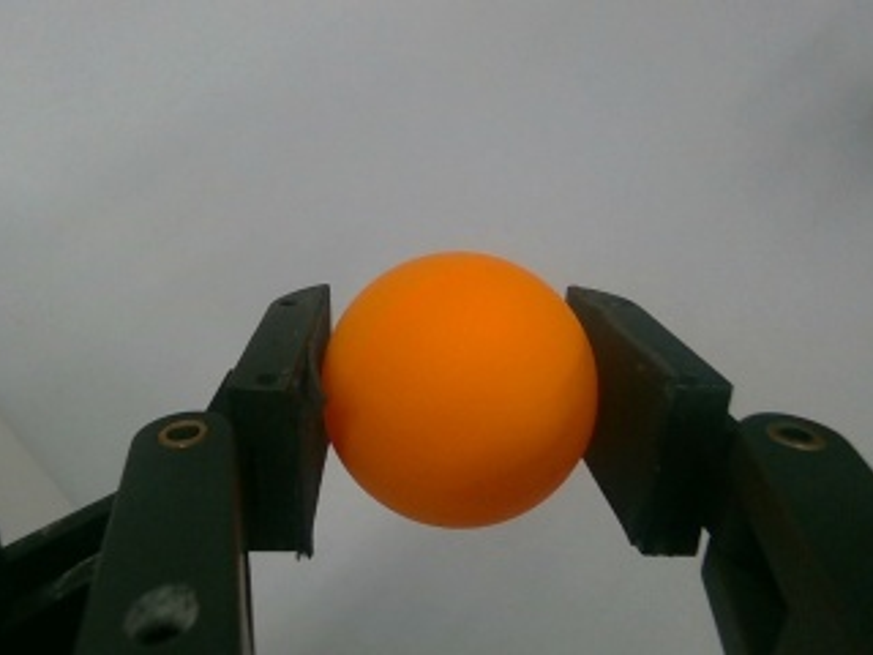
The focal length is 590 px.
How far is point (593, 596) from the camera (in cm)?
20.2
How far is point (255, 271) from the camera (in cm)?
23.6
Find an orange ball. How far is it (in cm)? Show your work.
Position in the image: (456, 361)
Opposite edges: (326, 388), (596, 388)
Size in the image = 596 − 326 = 270 px
Actual size ≈ 4.0 cm
Depth = focal length × actual size ÷ size in the image = 590 × 4.0 ÷ 270 = 8.7 cm
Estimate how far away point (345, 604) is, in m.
0.192
